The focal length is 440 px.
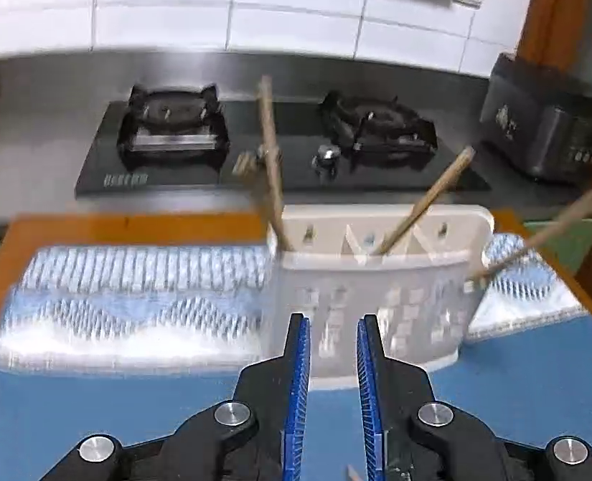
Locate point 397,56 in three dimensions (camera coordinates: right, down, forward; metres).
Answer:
(0.263, -0.488, 1.081)

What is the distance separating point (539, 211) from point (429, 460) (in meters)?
0.849

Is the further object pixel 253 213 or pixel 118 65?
pixel 118 65

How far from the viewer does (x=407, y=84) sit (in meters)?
1.109

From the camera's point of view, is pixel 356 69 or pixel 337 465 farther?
pixel 356 69

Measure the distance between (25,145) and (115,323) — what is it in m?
0.538

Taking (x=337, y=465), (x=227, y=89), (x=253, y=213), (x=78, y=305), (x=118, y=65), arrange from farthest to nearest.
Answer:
(x=227, y=89) > (x=118, y=65) > (x=253, y=213) > (x=78, y=305) > (x=337, y=465)

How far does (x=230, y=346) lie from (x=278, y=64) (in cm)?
80.0

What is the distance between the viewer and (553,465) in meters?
0.059

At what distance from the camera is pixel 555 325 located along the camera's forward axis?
0.456 metres

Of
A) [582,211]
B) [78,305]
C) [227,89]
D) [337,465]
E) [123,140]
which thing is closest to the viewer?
[582,211]

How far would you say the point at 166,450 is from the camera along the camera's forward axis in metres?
0.071

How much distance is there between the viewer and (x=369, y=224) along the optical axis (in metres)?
0.353

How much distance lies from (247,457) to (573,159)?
3.192 feet

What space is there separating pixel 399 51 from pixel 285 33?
0.309 metres

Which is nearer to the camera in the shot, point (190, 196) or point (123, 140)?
point (190, 196)

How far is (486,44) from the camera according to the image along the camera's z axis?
43.31 inches

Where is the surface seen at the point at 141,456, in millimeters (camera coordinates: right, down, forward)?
(-30, 41, 74)

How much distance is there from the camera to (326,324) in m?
0.327

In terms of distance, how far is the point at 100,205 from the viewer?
59.8 cm

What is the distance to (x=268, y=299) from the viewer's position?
333mm

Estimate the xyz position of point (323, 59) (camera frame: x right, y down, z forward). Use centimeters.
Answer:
(6.4, -44.4, 102.1)

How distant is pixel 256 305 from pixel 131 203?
28.4 centimetres
